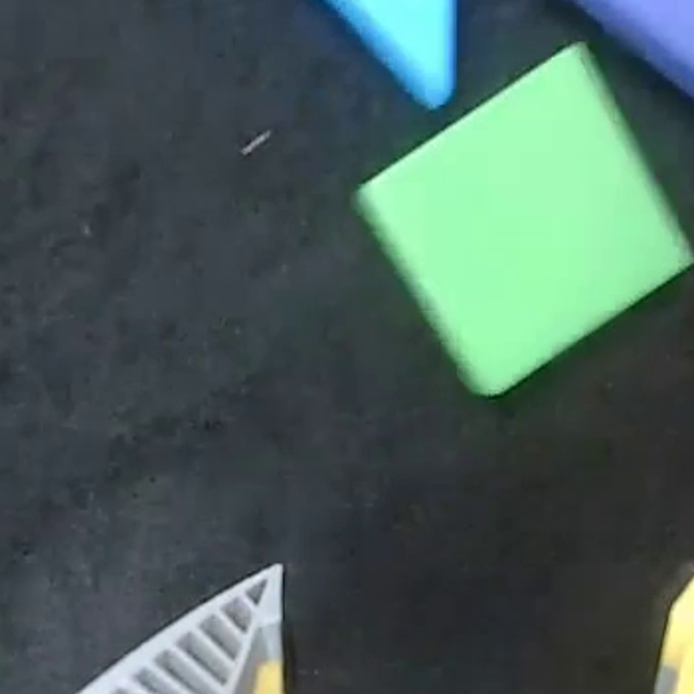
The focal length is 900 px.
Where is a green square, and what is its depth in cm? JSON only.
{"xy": [524, 216], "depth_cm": 12.5}
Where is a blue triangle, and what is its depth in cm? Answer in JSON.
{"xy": [392, 30], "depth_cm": 11.9}
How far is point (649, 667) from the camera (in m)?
0.149
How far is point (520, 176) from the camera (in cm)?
12.4
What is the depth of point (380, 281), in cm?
13.3
